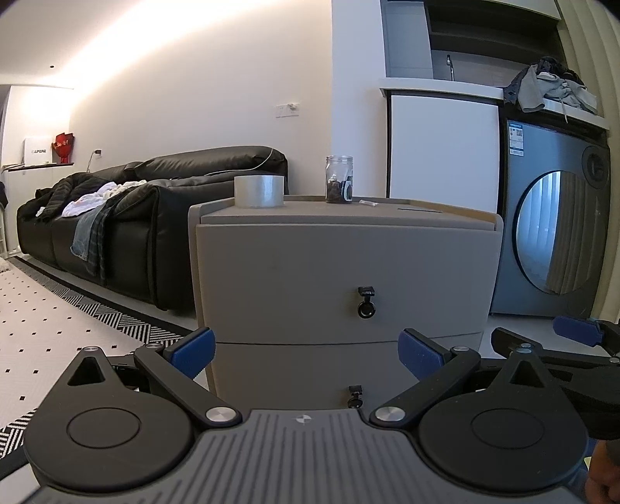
[request] Point to a grey front-loading washing machine, then give the depth in cm.
[reply] 554,233, 84.0 cm
[request] How far away from the viewer does the long black sofa at pixel 116,217 sit?
[reply] ~97.4 cm
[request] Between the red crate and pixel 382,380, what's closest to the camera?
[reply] Red crate not found
[request] Along the viewing direction, how far away is the grey drawer cabinet at pixel 341,271?
[reply] ~34.3 cm
